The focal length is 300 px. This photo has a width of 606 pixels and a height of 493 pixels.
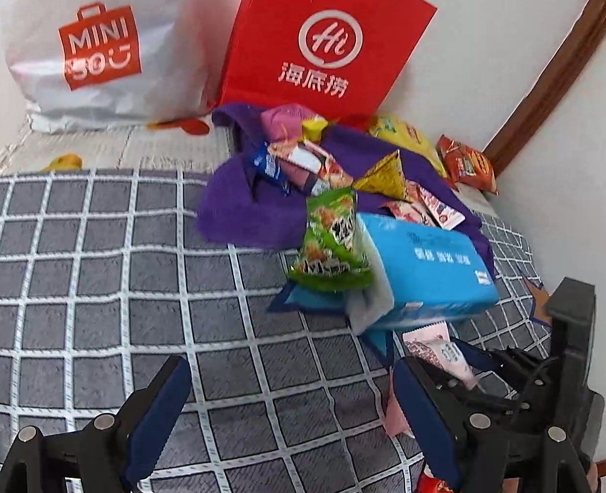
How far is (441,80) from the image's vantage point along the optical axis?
505mm

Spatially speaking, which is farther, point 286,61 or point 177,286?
point 286,61

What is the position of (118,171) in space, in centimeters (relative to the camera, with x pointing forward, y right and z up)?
(23.5, -16.9, 7.4)

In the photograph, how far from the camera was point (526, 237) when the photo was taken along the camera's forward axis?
0.616 metres

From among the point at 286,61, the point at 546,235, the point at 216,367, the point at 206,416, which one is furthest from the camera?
the point at 546,235

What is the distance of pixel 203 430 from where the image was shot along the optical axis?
5.60 inches

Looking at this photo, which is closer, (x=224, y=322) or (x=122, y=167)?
(x=224, y=322)

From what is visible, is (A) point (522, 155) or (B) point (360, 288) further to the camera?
(A) point (522, 155)

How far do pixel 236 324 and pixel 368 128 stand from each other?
410mm

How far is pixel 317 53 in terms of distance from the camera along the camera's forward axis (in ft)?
1.093

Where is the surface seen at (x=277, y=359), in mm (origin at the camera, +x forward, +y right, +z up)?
(192, -17, -76)

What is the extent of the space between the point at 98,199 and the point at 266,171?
15.8 centimetres

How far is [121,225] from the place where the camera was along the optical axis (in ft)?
0.692

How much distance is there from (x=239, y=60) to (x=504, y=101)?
63.7 cm

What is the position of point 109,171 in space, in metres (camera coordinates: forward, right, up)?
(0.230, -0.177, 0.074)

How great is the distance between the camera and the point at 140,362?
15.4cm

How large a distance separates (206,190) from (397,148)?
34.4cm

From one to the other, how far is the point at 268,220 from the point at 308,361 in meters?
0.111

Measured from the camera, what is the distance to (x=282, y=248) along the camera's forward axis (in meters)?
0.255

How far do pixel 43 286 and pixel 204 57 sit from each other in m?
0.322

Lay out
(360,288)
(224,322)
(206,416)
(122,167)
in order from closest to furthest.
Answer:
1. (206,416)
2. (224,322)
3. (360,288)
4. (122,167)

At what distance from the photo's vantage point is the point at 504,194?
0.681 metres

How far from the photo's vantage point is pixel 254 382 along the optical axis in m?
0.175
